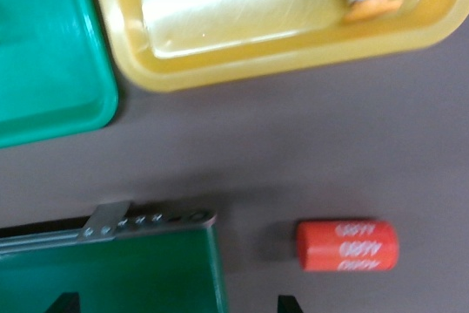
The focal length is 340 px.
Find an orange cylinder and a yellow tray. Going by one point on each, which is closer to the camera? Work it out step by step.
Orange cylinder: at (344, 245), depth ≈ 30.3 cm
Yellow tray: at (185, 29), depth ≈ 27.5 cm
Comparison: 27.5 < 30.3
Closer to the camera: yellow tray
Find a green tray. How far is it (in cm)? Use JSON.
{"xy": [40, 84], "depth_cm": 29.3}
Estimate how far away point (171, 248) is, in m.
0.273
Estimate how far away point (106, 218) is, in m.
0.304
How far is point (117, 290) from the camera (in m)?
0.288
